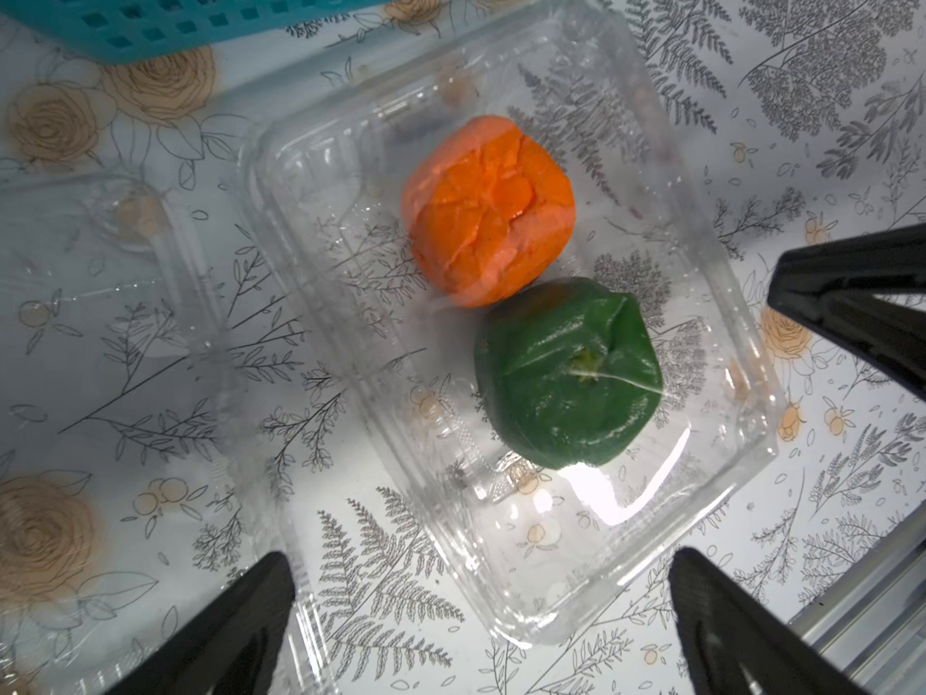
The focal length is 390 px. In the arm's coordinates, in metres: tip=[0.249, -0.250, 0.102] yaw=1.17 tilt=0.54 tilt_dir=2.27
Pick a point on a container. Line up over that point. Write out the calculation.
Container: at (545, 539)
Spot straight below the gripper: (426, 466)
Gap right in the image: about 0.059 m
Gap up in the image: about -0.038 m
Image right, in the arm's axes = (cos(yaw), sin(yaw)) = (cos(1.17), sin(1.17)) = (0.390, 0.921)
Image up, in the arm's axes = (-sin(yaw), cos(yaw)) = (-0.921, 0.390)
Move = gap right * image right + gap up * image up = 0.059 * (0.390, 0.921) + (-0.038) * (-0.921, 0.390) = (0.058, 0.040) m
New position = tip + move = (0.249, -0.250) + (0.058, 0.040) = (0.307, -0.210) m
Distance to move = sqrt(0.058^2 + 0.040^2) = 0.070 m
Lined up before the move (within 0.02 m)? 0.070 >= 0.02, so no
